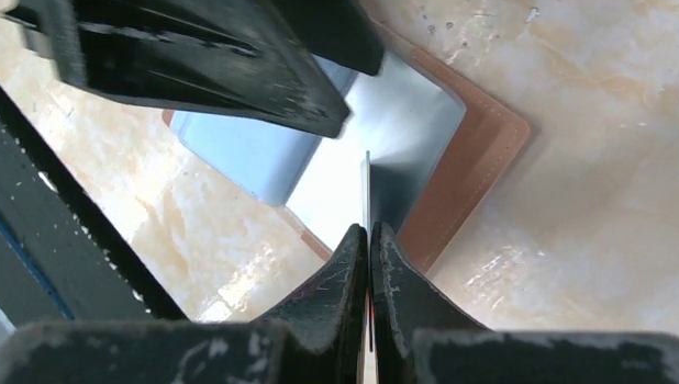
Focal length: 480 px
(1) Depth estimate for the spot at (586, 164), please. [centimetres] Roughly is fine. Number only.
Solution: 17
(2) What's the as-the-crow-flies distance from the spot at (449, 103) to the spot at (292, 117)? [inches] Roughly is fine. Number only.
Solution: 3
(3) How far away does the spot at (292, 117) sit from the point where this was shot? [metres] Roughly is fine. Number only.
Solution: 0.15
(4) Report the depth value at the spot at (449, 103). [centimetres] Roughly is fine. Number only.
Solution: 18
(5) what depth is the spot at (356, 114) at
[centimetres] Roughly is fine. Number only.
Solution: 21
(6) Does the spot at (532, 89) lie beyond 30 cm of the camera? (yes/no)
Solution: no
